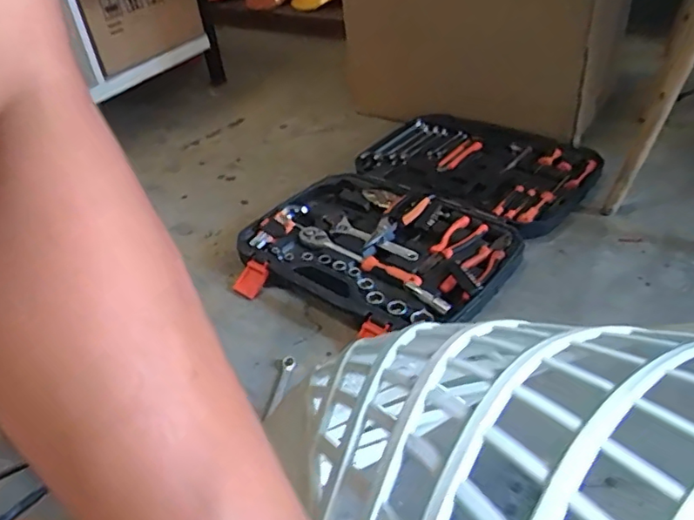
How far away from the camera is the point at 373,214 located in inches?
40.55

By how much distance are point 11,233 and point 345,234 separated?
815mm

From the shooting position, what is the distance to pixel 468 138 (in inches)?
47.59

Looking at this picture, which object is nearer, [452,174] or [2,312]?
[2,312]

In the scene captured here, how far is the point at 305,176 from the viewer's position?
1.266 meters

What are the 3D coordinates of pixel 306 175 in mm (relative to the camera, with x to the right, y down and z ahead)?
(-90, -187, 1267)

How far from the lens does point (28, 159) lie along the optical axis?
16.9 centimetres

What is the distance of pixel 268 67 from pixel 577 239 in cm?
134.2

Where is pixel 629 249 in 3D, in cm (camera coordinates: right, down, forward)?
(45.2, -1.7, 91.3)

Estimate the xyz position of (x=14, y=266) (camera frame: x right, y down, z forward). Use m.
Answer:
(-0.094, 0.002, 0.161)

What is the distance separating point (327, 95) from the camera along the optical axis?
1.606m

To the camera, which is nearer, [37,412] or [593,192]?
[37,412]

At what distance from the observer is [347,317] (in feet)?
2.739

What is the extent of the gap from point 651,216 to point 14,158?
0.968m

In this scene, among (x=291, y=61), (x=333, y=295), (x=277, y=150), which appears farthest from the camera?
(x=291, y=61)

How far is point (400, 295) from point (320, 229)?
0.730ft

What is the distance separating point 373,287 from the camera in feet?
2.805

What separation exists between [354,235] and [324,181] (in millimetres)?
199

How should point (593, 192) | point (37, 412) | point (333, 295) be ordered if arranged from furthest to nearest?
point (593, 192), point (333, 295), point (37, 412)

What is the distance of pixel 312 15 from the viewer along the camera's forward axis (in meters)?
1.850

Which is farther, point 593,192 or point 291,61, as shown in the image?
point 291,61

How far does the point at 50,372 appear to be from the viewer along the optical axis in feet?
0.508

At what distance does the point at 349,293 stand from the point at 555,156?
51.8cm
